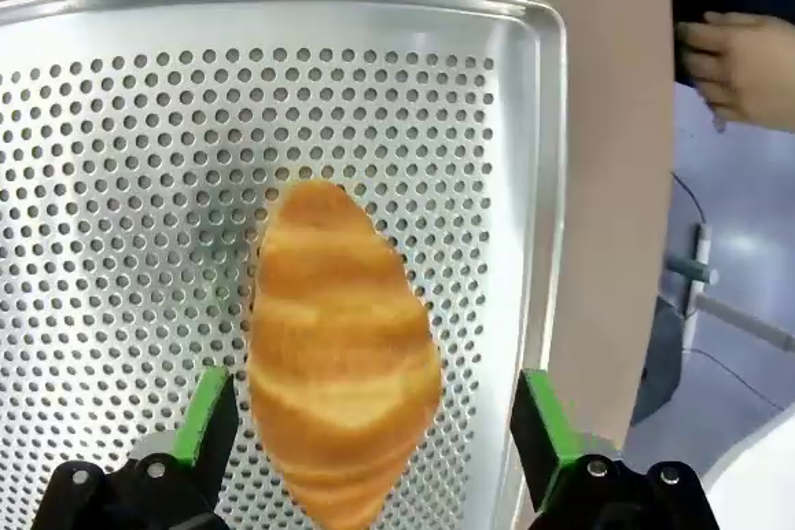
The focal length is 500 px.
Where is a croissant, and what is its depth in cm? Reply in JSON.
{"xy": [342, 356], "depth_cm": 14.6}
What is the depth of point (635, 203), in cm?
22.3
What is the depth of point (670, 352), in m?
0.932
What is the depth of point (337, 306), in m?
0.148
